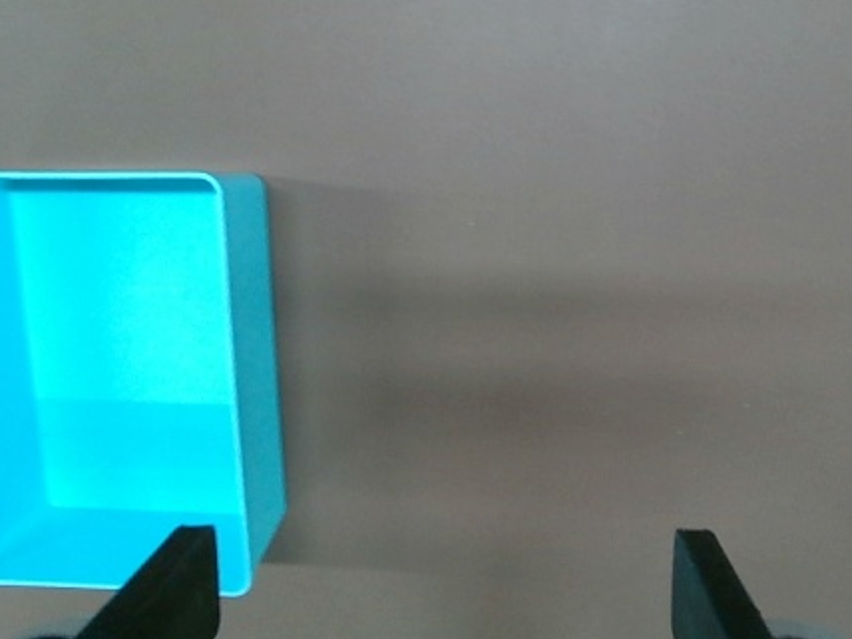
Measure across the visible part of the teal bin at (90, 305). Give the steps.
Actual size ≈ 33.4 cm
Opposite edges: (78, 174), (104, 587)
Apparent size = sqrt((104 - 78)^2 + (587 - 174)^2) = 414 px
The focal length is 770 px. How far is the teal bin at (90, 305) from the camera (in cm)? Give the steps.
Distance = focal length * actual size / apparent size = 770 * 33.4 / 414 = 62.1 cm
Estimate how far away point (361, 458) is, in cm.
66.4
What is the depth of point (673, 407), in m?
0.631
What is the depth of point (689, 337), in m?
0.619
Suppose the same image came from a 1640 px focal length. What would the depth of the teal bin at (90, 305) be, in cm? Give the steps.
Distance = focal length * actual size / apparent size = 1640 * 33.4 / 414 = 132.3 cm
